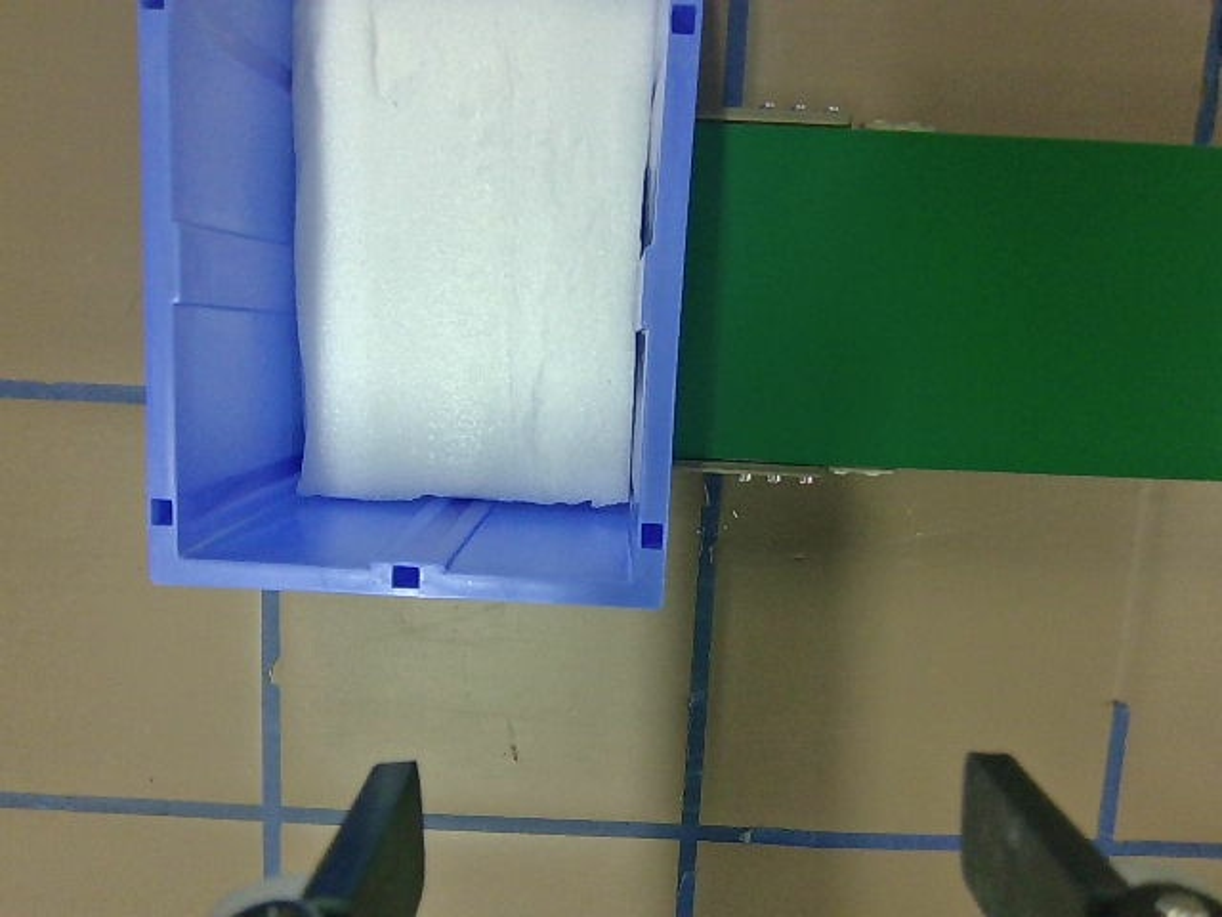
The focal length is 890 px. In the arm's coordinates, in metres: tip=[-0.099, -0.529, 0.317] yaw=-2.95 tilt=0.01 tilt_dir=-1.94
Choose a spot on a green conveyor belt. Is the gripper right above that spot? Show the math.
Green conveyor belt: at (909, 300)
Where the gripper would land: (648, 561)
Error right in the image ≈ 0.122 m
Error up in the image ≈ 0.103 m
Image right, in the arm's axes = (cos(yaw), sin(yaw)) = (cos(-2.95), sin(-2.95)) = (-0.982, -0.190)
Image up, in the arm's axes = (-sin(yaw), cos(yaw)) = (0.190, -0.982)
Move = error right × image right + error up × image up = 0.122 × (-0.982, -0.190) + 0.103 × (0.190, -0.982) = (-0.100, -0.124) m
New position = tip + move = (-0.099, -0.529) + (-0.100, -0.124) = (-0.199, -0.653) m
Distance to move = √((-0.100)² + (-0.124)²) = 0.159 m
Lined up (within 0.02 m)? 0.159 ≥ 0.02, so no
